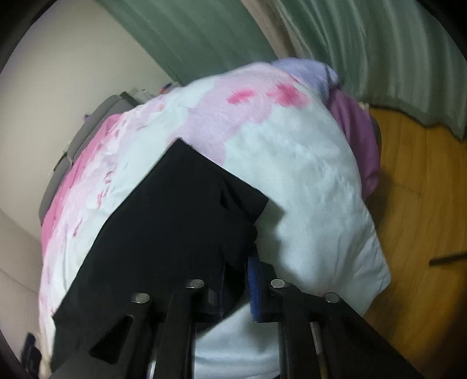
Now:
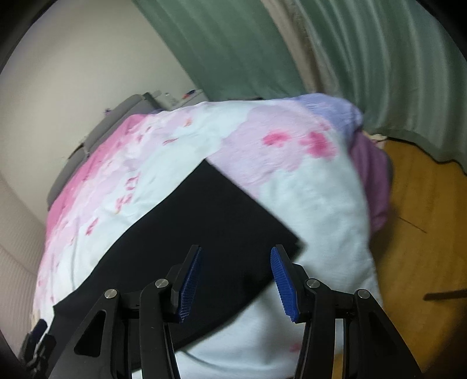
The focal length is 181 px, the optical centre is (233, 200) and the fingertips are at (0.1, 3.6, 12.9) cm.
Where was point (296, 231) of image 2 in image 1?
[273, 183]
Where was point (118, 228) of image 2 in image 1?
[98, 221]
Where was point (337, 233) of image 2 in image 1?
[322, 182]
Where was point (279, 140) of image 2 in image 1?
[245, 96]
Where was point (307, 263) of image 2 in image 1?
[291, 221]
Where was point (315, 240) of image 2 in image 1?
[297, 191]
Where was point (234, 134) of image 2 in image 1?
[200, 102]
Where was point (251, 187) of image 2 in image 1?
[217, 146]
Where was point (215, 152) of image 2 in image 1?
[183, 124]
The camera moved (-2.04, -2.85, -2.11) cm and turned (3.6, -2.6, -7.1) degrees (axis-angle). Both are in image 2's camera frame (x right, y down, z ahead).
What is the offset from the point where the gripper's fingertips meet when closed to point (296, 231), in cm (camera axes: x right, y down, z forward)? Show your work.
Same point in image 1: (273, 183)
Lens distortion: small
Corrected for the turn = (273, 183) rotated by (-3.6, 2.6, 7.1) degrees = (283, 200)
Disparity in y = 200 - 231 = -31 px
Pixels from centre = 200 - 200 = 0 px
Depth = (focal length · move down - pixels from centre · move ahead) / disparity = (181 · (-2.85) - 0 · (-2.11)) / (-31) = (-515.85 - 0) / (-31) = -515.85 / (-31) = 16.6 cm
Right of the camera ≈ 6.1 cm
Down from the camera ≈ 3.1 cm
Offset = (right, down, depth) - fingertips = (6.1, 3.1, 16.6) - (0.1, 3.6, 12.9) = (6.0, -0.5, 3.7) cm
Would the fingertips close on that exact spot? no
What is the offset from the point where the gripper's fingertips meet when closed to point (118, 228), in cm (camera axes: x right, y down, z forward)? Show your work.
Same point in image 1: (98, 221)
Lens distortion: too large to triangulate
Depth by eye ≈ 28.9 cm
Right of the camera ≈ -21.6 cm
Down from the camera ≈ 5.3 cm
Offset = (right, down, depth) - fingertips = (-21.6, 5.3, 28.9) - (0.1, 3.6, 12.9) = (-21.7, 1.7, 16.0) cm
Would the fingertips close on that exact spot? no
